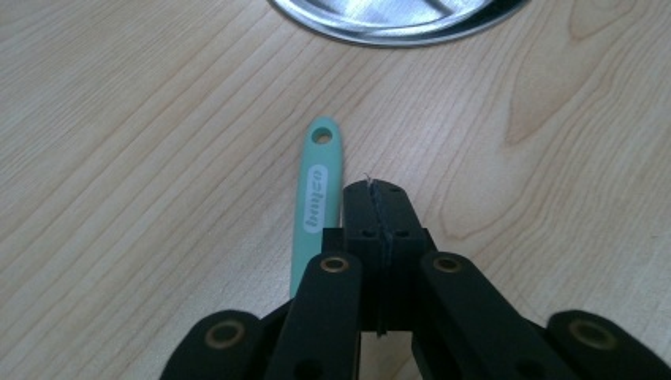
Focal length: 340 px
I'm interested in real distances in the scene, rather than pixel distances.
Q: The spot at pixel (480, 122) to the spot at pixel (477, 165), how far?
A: approx. 0.7 inches
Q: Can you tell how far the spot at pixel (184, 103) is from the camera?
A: approx. 5.8 inches
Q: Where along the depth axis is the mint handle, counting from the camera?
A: approx. 4.8 inches
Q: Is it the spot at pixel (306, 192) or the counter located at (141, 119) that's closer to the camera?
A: the spot at pixel (306, 192)
